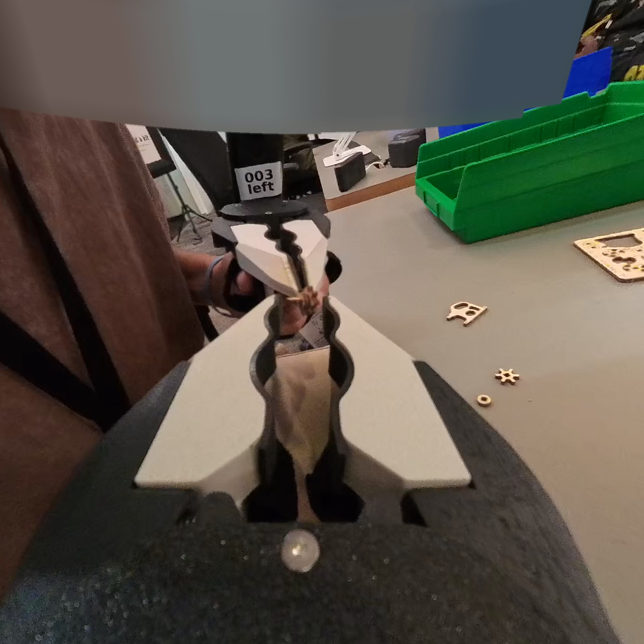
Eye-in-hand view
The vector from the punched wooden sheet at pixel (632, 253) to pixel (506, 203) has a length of 135 millimetres.
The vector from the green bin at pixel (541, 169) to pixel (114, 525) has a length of 484 millimetres.
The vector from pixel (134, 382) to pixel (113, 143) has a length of 164 millimetres.
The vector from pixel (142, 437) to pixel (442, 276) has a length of 384 millimetres.
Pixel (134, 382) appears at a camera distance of 211 millimetres.
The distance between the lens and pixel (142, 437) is 69 millimetres.
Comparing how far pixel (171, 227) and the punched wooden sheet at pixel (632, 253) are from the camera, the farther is pixel (171, 227).
